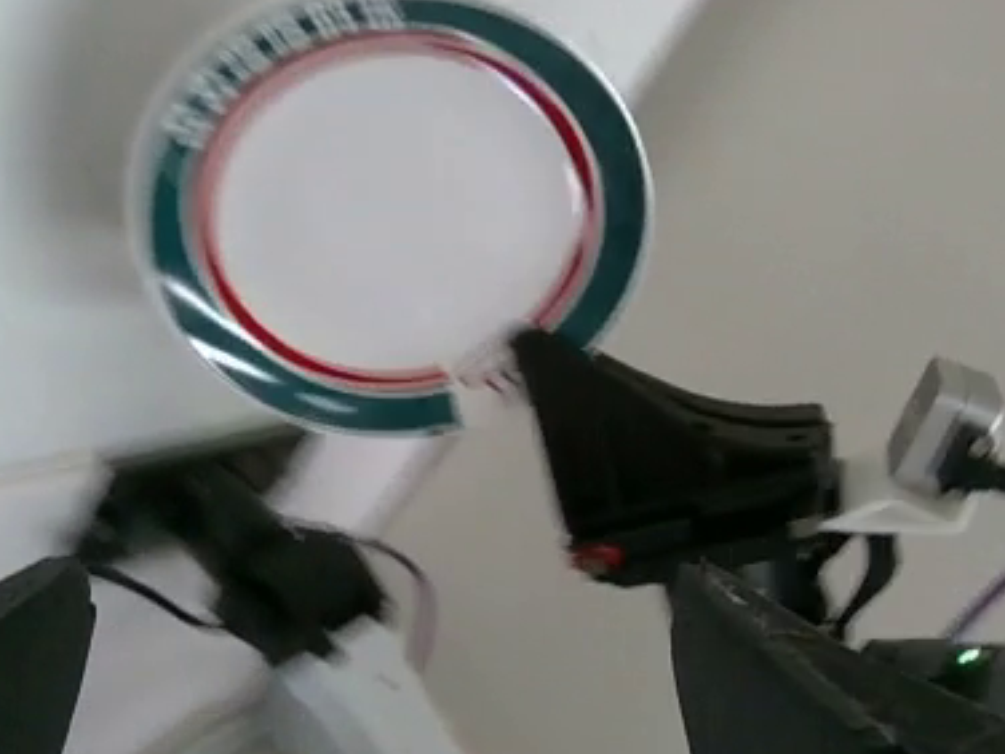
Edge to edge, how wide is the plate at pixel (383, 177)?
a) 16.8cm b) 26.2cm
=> a
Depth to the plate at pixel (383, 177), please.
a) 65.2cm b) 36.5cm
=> b
